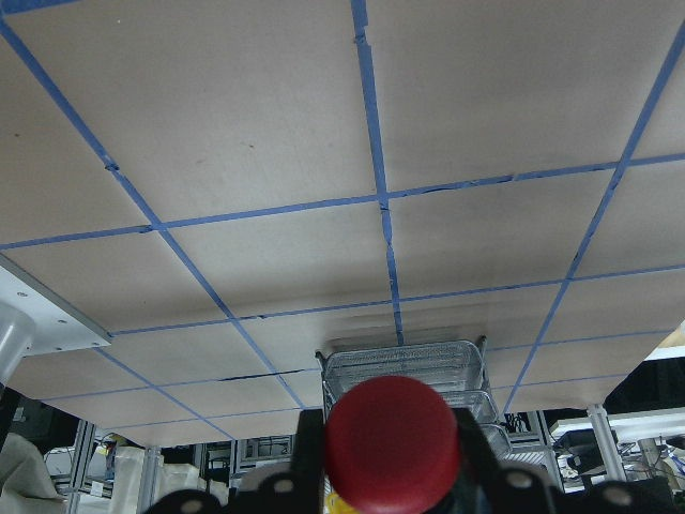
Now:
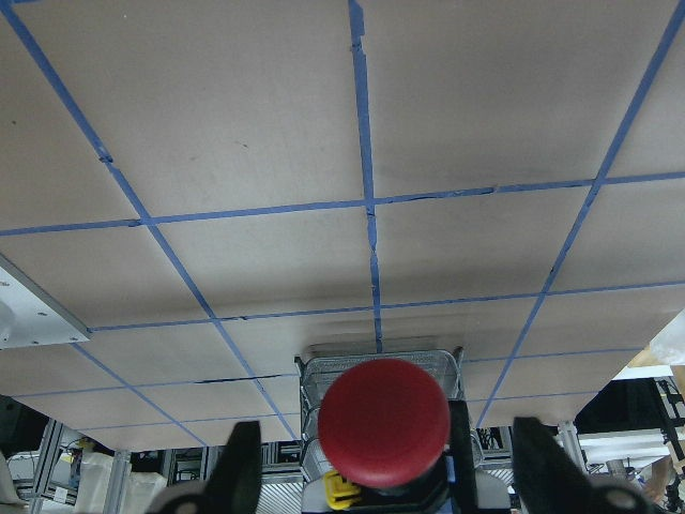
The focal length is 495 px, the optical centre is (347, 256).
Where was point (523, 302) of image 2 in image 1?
[547, 289]
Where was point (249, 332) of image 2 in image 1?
[269, 330]
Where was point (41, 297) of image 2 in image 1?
[60, 305]
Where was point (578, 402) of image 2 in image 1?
[607, 384]
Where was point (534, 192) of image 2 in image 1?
[555, 177]
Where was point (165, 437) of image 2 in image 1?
[192, 432]
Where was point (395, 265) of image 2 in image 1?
[412, 258]
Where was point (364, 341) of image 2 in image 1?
[384, 334]
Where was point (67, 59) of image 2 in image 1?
[64, 69]
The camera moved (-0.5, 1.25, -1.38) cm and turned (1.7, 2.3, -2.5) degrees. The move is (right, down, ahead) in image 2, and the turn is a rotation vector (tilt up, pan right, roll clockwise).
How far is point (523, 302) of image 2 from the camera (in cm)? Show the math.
Same point in image 1: (547, 289)
Lens distortion: small
Corrected for the turn = (547, 289) rotated by (-1.7, -2.3, 2.5) degrees = (523, 311)
Disparity in y = 311 - 302 = 9 px, too small to triangulate
Estimated depth ~ 73.0 cm
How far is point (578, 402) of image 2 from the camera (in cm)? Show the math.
Same point in image 1: (607, 384)
Lens distortion: small
Corrected for the turn = (607, 384) rotated by (-1.7, -2.3, 2.5) degrees = (578, 408)
Disparity in y = 408 - 402 = 6 px, too small to triangulate
Estimated depth ~ 114.2 cm
